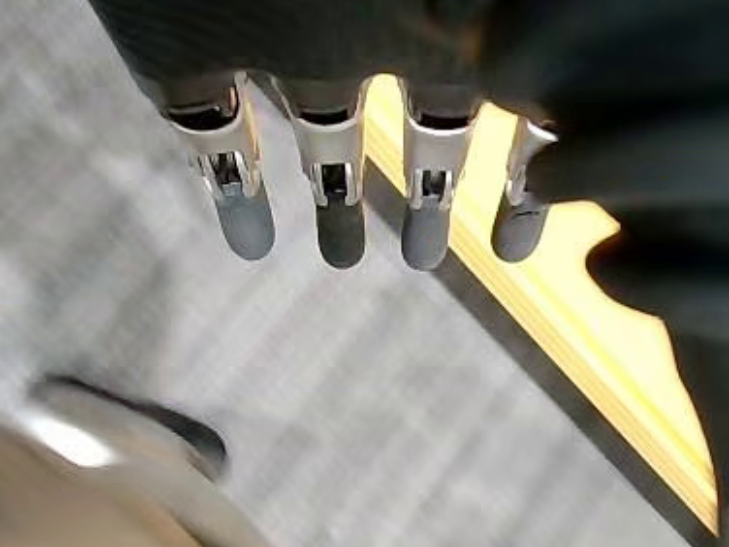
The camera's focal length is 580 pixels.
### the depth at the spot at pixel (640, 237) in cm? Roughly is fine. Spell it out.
seven centimetres

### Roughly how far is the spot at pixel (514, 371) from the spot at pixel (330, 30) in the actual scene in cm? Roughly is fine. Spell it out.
sixty-two centimetres

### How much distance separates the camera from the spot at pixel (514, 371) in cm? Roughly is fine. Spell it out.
sixty-five centimetres

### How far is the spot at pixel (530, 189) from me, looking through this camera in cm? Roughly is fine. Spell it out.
eight centimetres

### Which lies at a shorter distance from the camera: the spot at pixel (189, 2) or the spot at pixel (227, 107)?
the spot at pixel (189, 2)

